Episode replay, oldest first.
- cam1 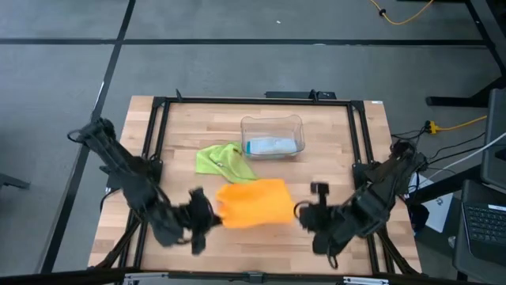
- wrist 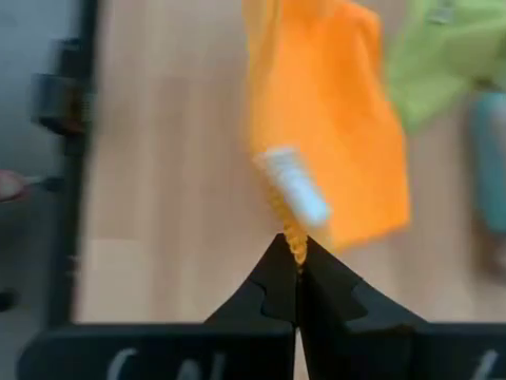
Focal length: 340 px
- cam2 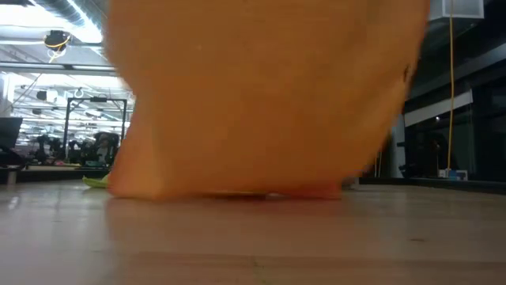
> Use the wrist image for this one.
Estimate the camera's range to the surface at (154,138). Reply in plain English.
The range from the camera to the surface at (154,138) is 15 inches.
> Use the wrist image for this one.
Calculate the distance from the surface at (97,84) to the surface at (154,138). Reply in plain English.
The distance separating the surface at (97,84) and the surface at (154,138) is roughly 3 inches.
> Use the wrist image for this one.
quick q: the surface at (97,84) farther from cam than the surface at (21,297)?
No
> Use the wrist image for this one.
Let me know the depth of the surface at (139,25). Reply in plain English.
The surface at (139,25) lies at roughly 15 inches from the camera.
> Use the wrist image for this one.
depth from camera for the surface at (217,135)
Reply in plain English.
The depth of the surface at (217,135) is 15 inches.
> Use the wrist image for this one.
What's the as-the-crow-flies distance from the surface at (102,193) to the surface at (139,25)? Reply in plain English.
The distance from the surface at (102,193) to the surface at (139,25) is 8 inches.
